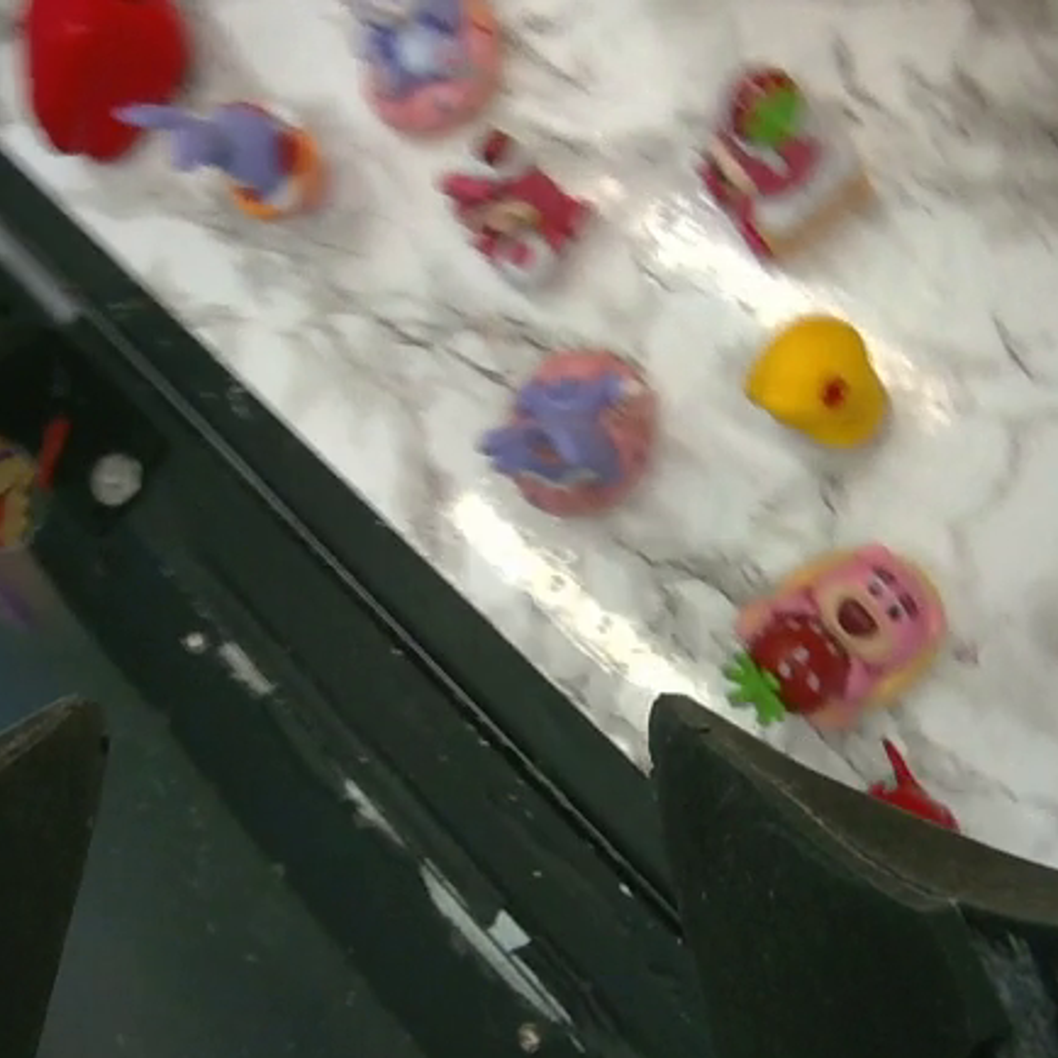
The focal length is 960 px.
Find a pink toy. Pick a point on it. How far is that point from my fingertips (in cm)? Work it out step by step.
Where the fingertips would meet: pixel (372, 717), depth ≈ 14.9 cm
Pink toy: pixel (852, 627), depth ≈ 29.6 cm
Ahead = object depth - fingertip depth = 29.6 - 14.9 = 14.7 cm
Right of the fingertips ≈ 14.3 cm
Down from the fingertips ≈ -0.8 cm
Distance = sqrt(ahead^2 + right^2 + down^2) = sqrt(14.7^2 + 14.3^2 + (-0.8)^2) = 20.5 cm
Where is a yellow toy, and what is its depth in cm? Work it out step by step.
Position in the image: (813, 379)
Opposite edges: (795, 428), (857, 335)
Apparent size = sqrt((857 - 795)^2 + (428 - 335)^2) = 112 px
Real size ≈ 3.3 cm
Distance from the camera = focal length * real size / apparent size = 960 * 3.3 / 112 = 28.3 cm
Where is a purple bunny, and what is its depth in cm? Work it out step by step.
Position in the image: (240, 140)
Opposite edges: (133, 108), (291, 164)
Apparent size = sqrt((291 - 133)^2 + (164 - 108)^2) = 168 px
Real size ≈ 6.5 cm
Distance from the camera = focal length * real size / apparent size = 960 * 6.5 / 168 = 37.1 cm
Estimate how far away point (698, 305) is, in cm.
35.9
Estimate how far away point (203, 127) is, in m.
0.362
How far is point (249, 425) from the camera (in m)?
0.473
